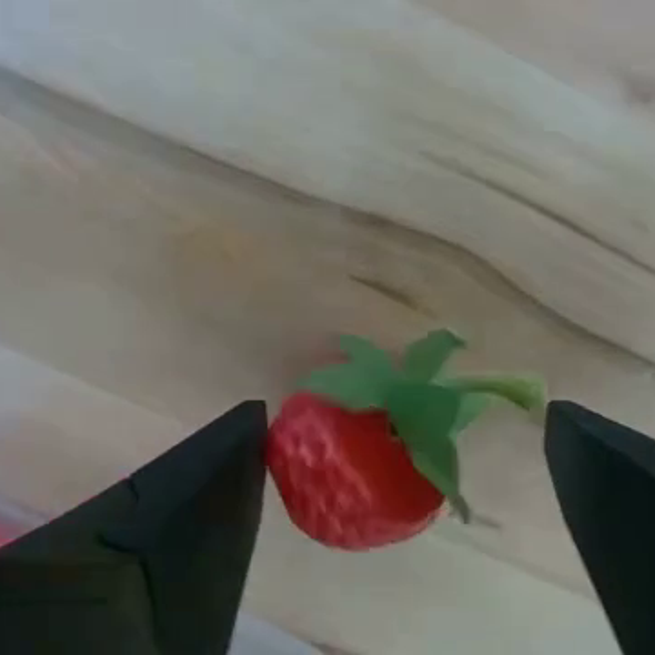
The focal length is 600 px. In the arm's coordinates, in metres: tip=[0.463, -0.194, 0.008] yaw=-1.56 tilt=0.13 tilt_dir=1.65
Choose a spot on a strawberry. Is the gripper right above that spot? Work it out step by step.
Strawberry: pixel (355, 472)
Going straight down, the gripper lands at: (425, 427)
Offset right in the image: about -0.010 m
Offset up in the image: about 0.002 m
Image right, in the arm's axes = (cos(yaw), sin(yaw)) = (cos(-1.56), sin(-1.56)) = (0.011, -1.000)
Image up, in the arm's axes = (-sin(yaw), cos(yaw)) = (1.000, 0.011)
Move = offset right * image right + offset up * image up = -0.010 * (0.011, -1.000) + 0.002 * (1.000, 0.011) = (0.002, 0.010) m
Target = tip + move = (0.463, -0.194) + (0.002, 0.010) = (0.465, -0.184) m
Distance to move = sqrt(0.002^2 + 0.010^2) = 0.010 m
Lined up (within 0.02 m)? 0.010 < 0.02, so yes
